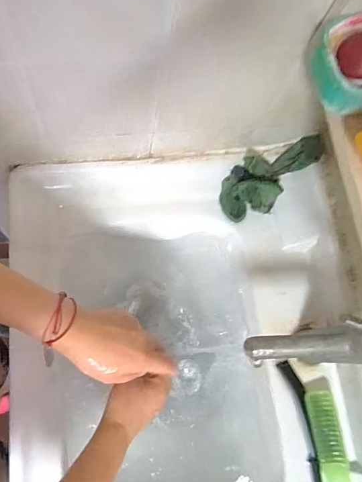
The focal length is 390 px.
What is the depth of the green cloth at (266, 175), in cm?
59.4
